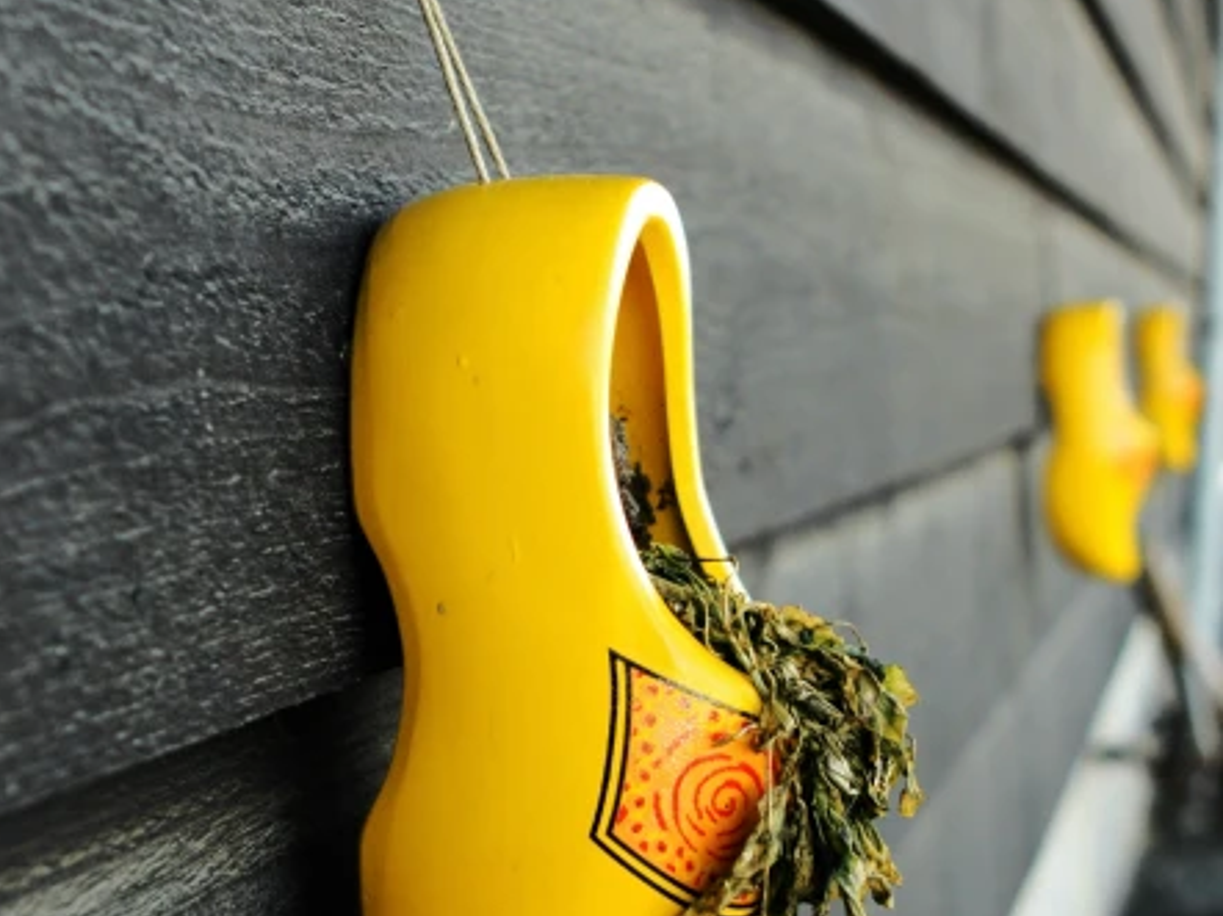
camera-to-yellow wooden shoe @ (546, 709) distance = 63.3 cm
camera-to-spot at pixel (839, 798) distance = 64.2 cm
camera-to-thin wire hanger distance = 68.4 cm
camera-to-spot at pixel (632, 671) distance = 62.4 cm
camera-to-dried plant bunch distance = 63.9 cm
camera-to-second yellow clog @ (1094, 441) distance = 204.7 cm
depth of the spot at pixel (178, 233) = 58.7 cm
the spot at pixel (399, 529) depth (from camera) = 64.8 cm
